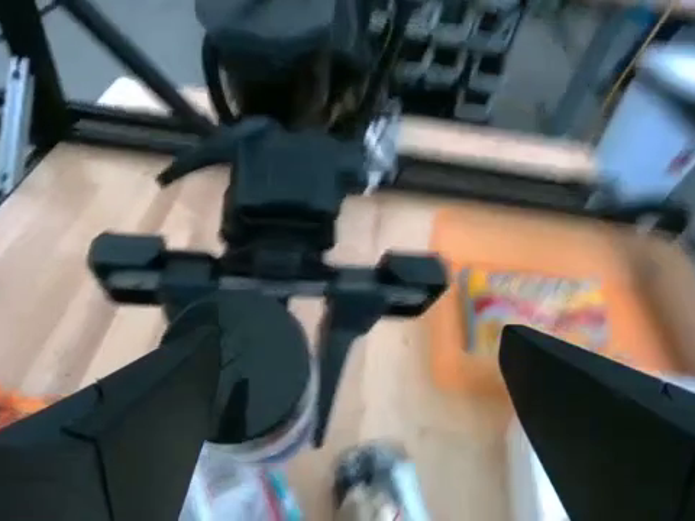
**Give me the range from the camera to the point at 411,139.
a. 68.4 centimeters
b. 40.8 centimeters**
a. 68.4 centimeters

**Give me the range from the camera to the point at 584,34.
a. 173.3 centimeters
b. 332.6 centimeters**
b. 332.6 centimeters

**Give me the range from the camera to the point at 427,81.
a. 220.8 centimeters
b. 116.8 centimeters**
a. 220.8 centimeters

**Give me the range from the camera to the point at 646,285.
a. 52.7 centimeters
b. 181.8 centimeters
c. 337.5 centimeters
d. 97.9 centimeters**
a. 52.7 centimeters

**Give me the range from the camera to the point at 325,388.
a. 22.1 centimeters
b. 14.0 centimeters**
a. 22.1 centimeters

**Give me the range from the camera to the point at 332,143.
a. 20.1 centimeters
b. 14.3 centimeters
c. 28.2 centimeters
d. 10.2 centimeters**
a. 20.1 centimeters

